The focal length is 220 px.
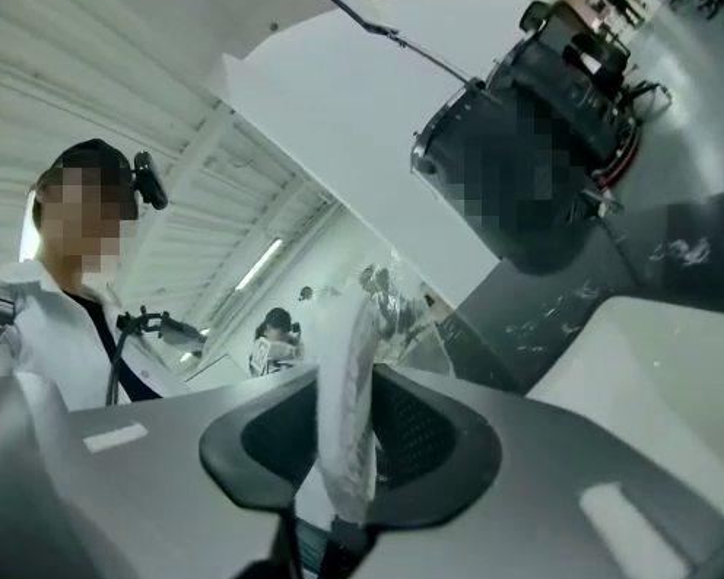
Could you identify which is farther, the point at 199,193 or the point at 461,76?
the point at 199,193

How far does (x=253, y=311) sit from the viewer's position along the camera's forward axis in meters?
4.56

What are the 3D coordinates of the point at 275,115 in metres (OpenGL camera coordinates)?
(-0.394, 0.775, -0.767)

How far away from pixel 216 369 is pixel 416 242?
3.31m

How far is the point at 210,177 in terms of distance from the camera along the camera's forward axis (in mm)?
1779

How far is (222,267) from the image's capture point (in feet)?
10.64

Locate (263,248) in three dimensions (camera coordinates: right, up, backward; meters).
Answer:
(-1.629, 0.648, -3.396)

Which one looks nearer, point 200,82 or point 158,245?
point 200,82

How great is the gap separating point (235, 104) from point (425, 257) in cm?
119.4

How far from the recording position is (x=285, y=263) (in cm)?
430.6

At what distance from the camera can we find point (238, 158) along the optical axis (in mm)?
1862

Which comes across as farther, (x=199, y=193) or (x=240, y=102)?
(x=199, y=193)

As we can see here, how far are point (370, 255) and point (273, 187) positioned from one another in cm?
217.7

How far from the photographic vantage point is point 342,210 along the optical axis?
4.16 metres

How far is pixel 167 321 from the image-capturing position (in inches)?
13.43

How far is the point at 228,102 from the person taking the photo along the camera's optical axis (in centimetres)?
78.9

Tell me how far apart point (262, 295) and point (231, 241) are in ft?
5.66
